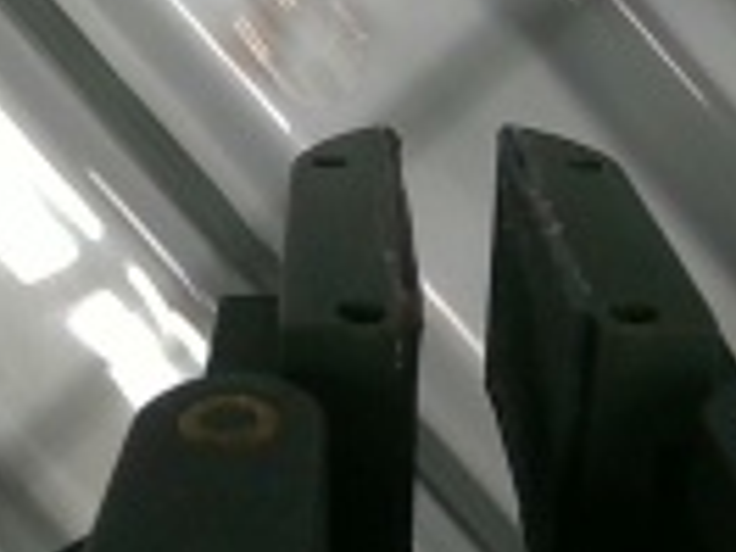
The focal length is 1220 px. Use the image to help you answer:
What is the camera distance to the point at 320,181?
0.093 meters

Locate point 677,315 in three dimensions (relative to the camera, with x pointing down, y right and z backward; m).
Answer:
(0.002, 0.019, -0.076)

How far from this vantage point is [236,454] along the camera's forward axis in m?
0.066

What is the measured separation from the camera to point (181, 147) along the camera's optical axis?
0.153m

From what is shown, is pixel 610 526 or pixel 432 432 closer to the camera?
pixel 610 526

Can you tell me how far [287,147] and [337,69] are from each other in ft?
0.038

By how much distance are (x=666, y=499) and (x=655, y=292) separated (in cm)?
1.3

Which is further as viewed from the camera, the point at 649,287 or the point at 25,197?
the point at 25,197

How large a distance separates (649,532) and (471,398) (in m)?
0.080

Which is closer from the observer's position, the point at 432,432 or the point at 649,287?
the point at 649,287

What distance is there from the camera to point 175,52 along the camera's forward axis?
0.150 meters

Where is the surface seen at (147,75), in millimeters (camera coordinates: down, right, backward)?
(-25, -28, -151)

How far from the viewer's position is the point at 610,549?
0.078 m

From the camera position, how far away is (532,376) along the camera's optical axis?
8.8 cm

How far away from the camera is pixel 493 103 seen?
0.493ft

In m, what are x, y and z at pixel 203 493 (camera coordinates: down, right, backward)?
(0.011, -0.008, -0.063)

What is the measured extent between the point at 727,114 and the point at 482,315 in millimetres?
39

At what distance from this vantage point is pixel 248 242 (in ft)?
0.508

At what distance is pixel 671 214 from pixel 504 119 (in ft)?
0.079

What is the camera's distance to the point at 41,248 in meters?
0.156
